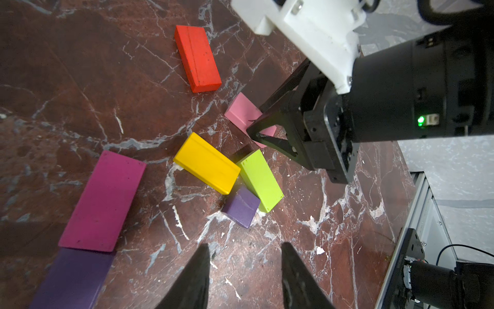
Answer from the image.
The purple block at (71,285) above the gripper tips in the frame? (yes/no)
no
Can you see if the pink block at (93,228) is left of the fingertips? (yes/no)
yes
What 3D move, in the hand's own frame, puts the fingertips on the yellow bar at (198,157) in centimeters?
4.3 centimetres left / 1.4 centimetres up / 7.8 centimetres forward
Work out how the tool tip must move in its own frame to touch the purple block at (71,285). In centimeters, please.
10.5 centimetres left / 2.5 centimetres down / 0.3 centimetres back
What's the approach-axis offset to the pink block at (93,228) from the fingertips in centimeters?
1.8 centimetres
